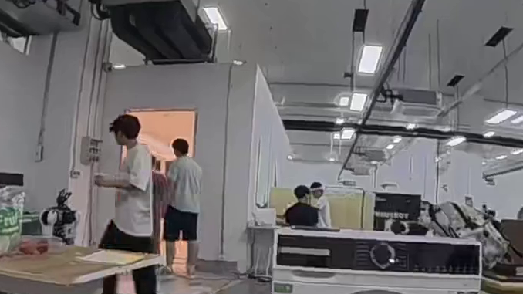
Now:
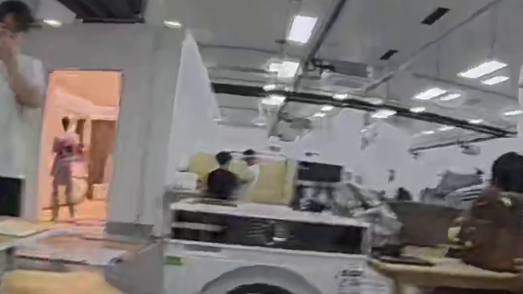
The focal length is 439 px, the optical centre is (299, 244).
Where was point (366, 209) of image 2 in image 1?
[472, 229]
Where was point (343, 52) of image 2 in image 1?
[412, 81]
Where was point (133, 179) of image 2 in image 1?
[214, 217]
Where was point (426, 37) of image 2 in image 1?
[492, 59]
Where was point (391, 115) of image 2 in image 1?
[463, 141]
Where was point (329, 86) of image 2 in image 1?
[400, 117]
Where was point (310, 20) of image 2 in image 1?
[376, 50]
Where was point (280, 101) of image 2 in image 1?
[351, 134]
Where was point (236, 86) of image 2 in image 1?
[307, 121]
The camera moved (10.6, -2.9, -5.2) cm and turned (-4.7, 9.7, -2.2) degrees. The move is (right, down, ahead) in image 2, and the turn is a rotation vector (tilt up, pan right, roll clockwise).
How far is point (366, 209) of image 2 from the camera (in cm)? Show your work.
Same point in image 1: (472, 229)
Lens distortion: too large to triangulate
Estimated depth ≈ 155.3 cm
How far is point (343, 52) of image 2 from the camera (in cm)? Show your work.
Same point in image 1: (412, 81)
Lens distortion: too large to triangulate
Estimated depth ≈ 798.2 cm
